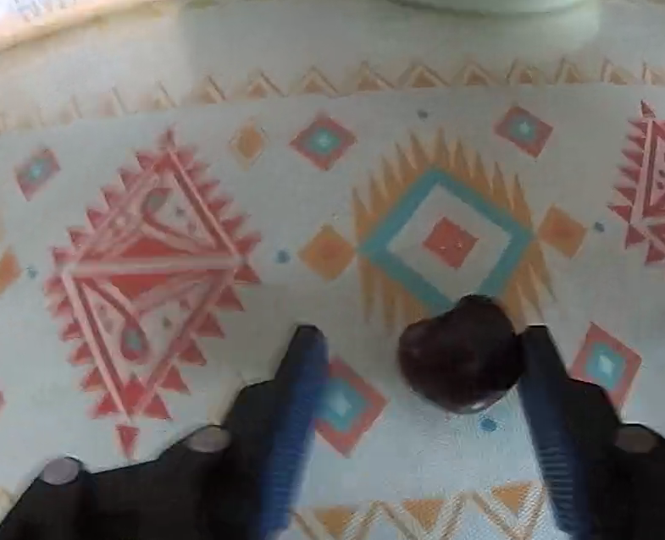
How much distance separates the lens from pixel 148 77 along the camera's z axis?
0.199m

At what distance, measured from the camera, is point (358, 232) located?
0.153 metres

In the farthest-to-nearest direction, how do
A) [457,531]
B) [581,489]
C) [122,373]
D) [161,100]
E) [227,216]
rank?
[161,100]
[227,216]
[122,373]
[457,531]
[581,489]

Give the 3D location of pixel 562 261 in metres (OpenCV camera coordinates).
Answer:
(0.067, -0.001, 0.142)

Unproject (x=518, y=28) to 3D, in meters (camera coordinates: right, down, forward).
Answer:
(0.080, -0.107, 0.202)

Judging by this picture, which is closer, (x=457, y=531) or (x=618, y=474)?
(x=618, y=474)

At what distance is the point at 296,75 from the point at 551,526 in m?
0.174

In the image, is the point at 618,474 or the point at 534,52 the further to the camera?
the point at 534,52

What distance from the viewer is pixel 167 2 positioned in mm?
231

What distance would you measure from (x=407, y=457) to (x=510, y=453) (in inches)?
1.00

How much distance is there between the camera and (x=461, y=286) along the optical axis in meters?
0.142

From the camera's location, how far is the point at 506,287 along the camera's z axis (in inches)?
5.53

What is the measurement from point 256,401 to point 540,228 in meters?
0.101

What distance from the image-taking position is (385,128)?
17.4 cm

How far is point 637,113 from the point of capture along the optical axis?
6.74 inches

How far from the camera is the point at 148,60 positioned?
205 mm

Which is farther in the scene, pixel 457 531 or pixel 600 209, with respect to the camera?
pixel 600 209

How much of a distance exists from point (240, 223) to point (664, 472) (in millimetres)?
131

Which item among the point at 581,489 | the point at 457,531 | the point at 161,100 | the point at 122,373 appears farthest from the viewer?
the point at 161,100

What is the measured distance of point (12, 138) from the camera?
18.9 cm

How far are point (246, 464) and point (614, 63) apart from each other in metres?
0.209

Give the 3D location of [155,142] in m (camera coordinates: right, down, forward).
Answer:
(-0.066, -0.044, 0.179)

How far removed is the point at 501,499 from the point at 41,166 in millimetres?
191
